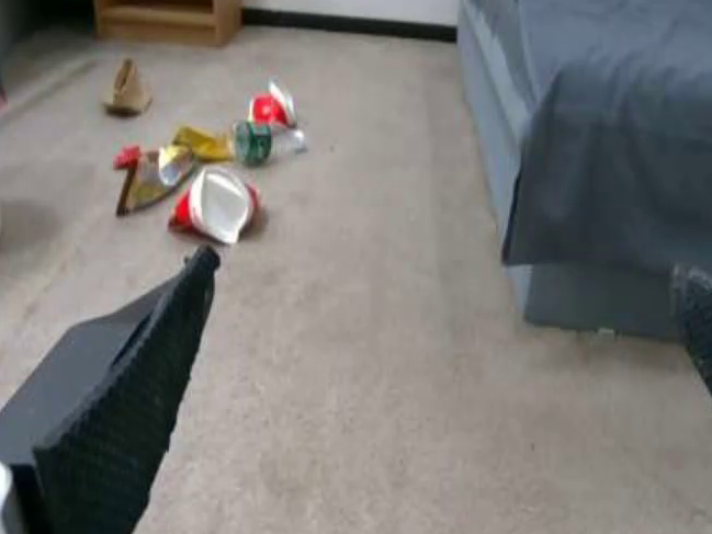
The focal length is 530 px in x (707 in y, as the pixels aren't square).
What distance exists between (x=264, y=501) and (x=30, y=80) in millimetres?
1296

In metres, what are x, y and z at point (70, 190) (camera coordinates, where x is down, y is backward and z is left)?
(-0.103, -1.012, 0.511)

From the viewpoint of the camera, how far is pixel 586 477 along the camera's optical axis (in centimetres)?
54.4

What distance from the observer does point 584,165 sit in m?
0.59

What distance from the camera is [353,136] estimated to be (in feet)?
4.14

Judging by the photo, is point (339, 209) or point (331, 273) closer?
point (331, 273)

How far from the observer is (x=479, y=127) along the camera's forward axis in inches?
46.50

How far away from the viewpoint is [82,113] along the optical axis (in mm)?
1303

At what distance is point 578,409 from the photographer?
62.0 centimetres

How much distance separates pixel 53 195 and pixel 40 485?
1052 mm

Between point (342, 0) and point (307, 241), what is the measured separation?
129.4 cm

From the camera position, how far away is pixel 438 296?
0.79 metres

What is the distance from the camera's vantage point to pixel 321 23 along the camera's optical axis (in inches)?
79.61

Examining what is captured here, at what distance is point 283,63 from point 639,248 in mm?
1282

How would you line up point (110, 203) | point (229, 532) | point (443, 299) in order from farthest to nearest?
point (110, 203) > point (443, 299) > point (229, 532)

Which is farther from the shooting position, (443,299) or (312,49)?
(312,49)

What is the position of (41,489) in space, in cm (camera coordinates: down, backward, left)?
(2.2, -7.2, 4.0)

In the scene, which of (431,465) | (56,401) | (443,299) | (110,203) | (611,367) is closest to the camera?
(56,401)

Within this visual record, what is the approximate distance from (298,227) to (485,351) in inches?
15.00

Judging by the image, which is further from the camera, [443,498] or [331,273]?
[331,273]

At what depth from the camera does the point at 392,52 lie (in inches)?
72.91

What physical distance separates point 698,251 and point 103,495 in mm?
710

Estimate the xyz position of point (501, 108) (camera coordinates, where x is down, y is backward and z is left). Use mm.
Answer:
(-185, -818, -227)
